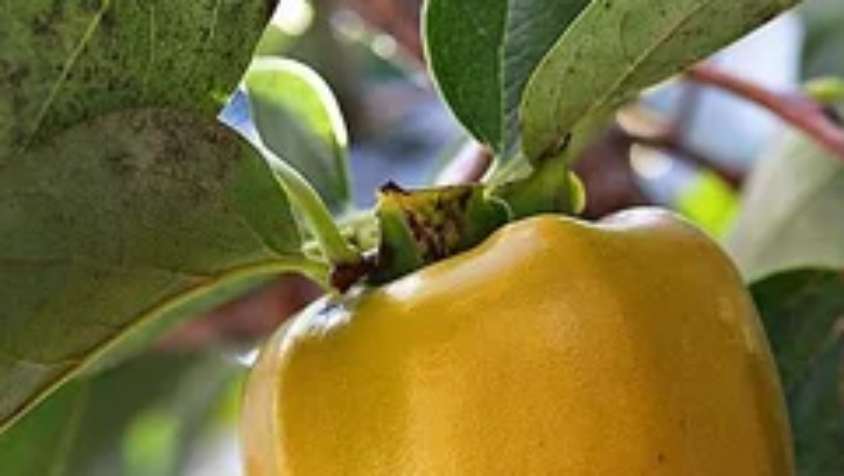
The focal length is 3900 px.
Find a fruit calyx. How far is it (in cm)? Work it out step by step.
Position in the image: (457, 218)
Endpoints: (330, 274), (572, 176)
Span in the image = sqrt((572 - 330)^2 + (274 - 176)^2) = 261 px
Actual span: about 3.5 cm
Distance from the camera = focal length * actual span / span in the image = 3900 * 3.5 / 261 = 52.3 cm
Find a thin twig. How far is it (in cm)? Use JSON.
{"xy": [835, 134], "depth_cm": 60.7}
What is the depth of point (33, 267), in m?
0.472
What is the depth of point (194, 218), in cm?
48.9
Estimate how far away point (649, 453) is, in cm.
48.9
